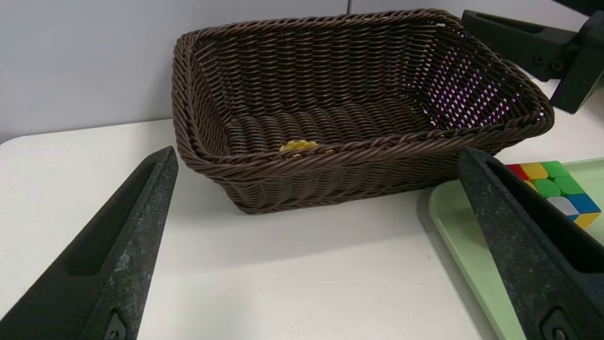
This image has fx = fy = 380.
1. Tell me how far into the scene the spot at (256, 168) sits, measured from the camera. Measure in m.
roughly 0.252 m
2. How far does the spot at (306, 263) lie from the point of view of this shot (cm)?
roughly 31.3 cm
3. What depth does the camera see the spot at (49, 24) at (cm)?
roughly 33.9 cm
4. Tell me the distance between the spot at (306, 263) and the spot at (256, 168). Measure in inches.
roughly 4.1 in
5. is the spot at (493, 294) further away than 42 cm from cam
no
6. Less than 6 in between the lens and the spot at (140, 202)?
yes
